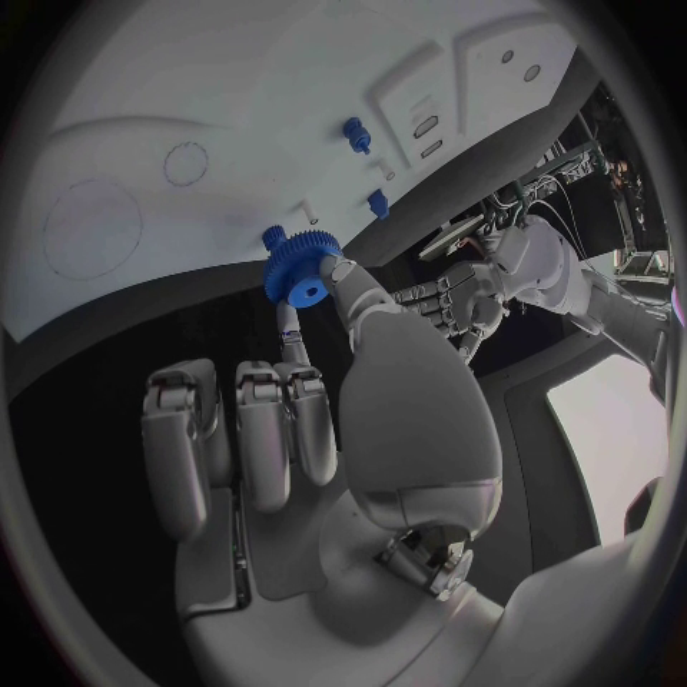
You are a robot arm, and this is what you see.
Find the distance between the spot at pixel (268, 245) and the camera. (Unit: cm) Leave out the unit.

16.3

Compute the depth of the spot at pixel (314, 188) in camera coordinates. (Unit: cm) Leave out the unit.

14.3

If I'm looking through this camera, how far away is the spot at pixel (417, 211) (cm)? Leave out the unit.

32.6

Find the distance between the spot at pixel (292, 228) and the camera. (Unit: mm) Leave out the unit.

181

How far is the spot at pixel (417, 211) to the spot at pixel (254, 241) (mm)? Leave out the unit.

313

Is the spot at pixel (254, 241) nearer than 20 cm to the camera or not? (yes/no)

Yes

